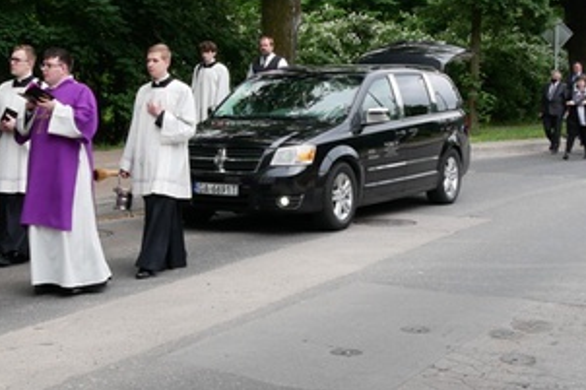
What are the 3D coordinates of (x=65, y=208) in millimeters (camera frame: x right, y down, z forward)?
(-1737, 104, 9103)

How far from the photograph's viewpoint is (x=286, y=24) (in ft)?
77.4

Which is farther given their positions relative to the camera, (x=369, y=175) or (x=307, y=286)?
(x=369, y=175)

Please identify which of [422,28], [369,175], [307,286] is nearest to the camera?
[307,286]

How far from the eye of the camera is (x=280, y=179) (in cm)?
1230

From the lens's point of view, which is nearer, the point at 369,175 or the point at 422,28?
the point at 369,175

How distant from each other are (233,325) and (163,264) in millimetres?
2305

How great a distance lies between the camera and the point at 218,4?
2648 cm

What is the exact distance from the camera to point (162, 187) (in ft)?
33.1

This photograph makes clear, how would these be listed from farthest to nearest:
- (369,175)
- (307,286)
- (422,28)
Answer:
(422,28) → (369,175) → (307,286)

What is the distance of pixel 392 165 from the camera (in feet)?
46.0

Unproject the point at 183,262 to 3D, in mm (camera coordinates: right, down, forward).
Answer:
(-952, 588, 10433)

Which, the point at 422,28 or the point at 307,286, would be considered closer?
the point at 307,286

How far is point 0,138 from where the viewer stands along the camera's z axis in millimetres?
11186

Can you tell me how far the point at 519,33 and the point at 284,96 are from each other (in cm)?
2623

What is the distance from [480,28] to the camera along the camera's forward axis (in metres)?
31.2

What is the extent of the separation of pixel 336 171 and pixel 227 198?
47.8 inches

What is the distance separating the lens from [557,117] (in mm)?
26413

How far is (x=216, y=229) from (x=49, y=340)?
18.0ft

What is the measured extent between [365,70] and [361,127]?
111 centimetres

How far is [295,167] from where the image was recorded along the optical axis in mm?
12400

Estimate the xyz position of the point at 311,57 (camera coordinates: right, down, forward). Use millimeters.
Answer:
(483, -3716, 32639)

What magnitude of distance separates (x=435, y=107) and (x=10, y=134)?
20.0ft
